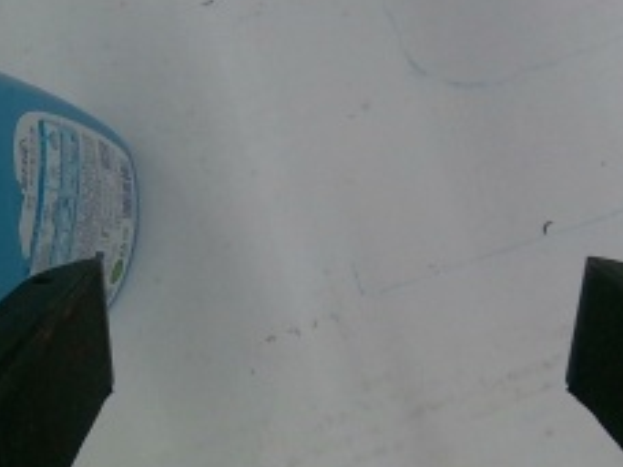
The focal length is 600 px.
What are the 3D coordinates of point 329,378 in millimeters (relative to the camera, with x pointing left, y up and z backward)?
(-8, -64, -262)

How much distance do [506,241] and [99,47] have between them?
0.666 feet

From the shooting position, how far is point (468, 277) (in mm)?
263

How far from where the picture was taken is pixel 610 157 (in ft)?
0.870

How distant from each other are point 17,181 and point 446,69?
0.189 m

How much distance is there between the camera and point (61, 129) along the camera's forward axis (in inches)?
7.11

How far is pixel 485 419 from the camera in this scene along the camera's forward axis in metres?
0.260

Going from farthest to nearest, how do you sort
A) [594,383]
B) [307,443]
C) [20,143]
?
[307,443] → [20,143] → [594,383]

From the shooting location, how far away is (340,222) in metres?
0.265

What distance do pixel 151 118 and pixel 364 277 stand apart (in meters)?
0.120

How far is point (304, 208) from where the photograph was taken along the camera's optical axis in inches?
10.46

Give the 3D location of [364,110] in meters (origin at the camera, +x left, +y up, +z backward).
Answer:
(-0.023, 0.054, -0.268)

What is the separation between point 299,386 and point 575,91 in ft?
0.582

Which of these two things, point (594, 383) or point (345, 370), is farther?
point (345, 370)

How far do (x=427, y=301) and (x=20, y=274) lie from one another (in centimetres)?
16.8

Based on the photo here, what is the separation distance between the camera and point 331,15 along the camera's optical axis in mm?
270

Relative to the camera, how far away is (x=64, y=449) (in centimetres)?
8.0

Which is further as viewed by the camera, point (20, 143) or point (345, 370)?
point (345, 370)

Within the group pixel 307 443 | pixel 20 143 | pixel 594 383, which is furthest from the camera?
pixel 307 443

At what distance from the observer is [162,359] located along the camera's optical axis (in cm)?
26.3

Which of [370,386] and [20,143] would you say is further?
[370,386]

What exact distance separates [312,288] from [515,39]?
0.141 m

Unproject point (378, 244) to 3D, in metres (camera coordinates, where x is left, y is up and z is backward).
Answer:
(-0.029, -0.005, -0.265)
